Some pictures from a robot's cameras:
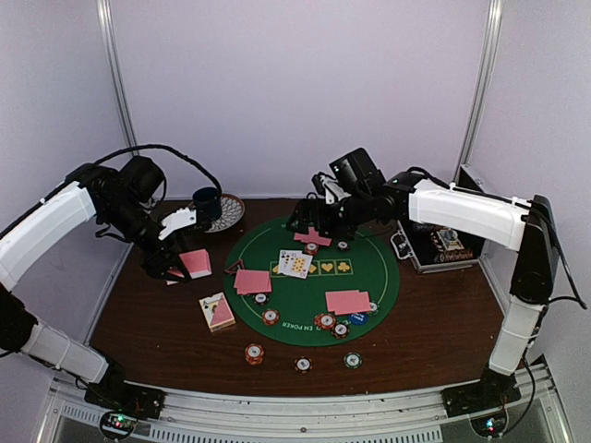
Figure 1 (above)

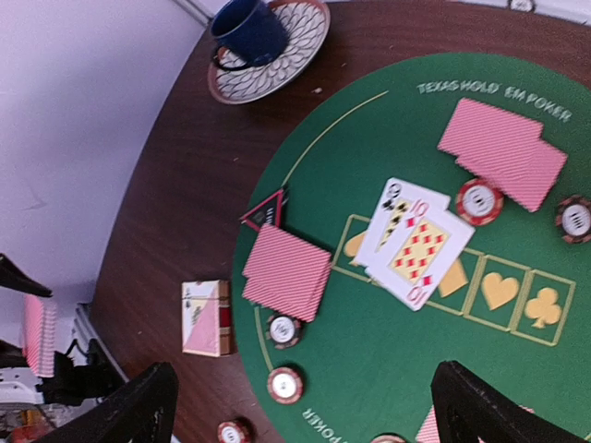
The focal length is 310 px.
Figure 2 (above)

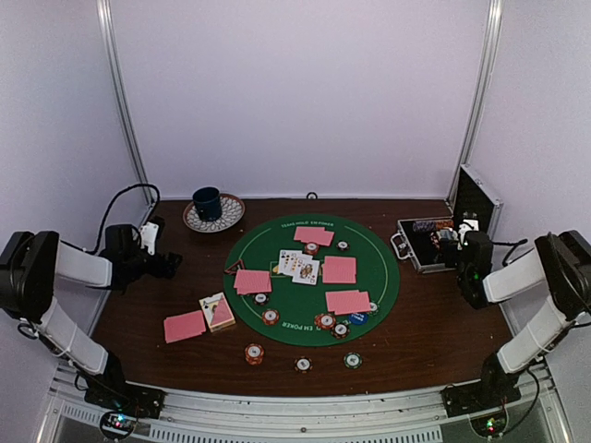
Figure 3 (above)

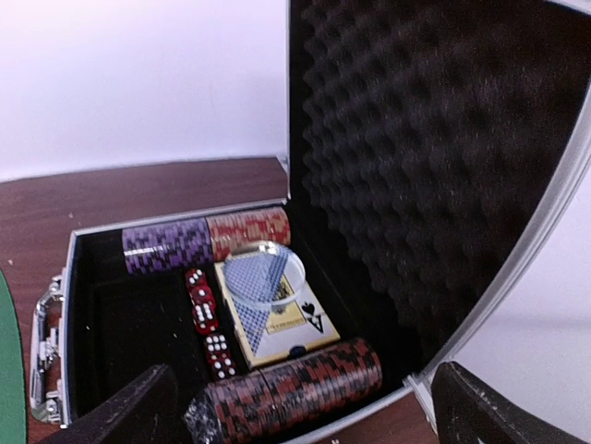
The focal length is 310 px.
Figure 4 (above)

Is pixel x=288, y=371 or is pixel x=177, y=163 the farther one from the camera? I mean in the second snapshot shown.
pixel x=177, y=163
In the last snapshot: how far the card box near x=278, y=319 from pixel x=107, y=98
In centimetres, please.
35.0 cm
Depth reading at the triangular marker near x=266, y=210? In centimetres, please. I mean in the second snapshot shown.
35.0 cm
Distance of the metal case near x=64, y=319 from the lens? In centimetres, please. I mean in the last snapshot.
16.0 cm
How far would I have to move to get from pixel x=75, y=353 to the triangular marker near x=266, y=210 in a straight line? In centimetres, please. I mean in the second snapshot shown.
60.7 cm
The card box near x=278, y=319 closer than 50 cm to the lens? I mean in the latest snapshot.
yes
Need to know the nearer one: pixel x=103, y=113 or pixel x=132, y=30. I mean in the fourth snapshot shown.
pixel x=132, y=30
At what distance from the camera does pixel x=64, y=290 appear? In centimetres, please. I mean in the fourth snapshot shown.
17.7 cm
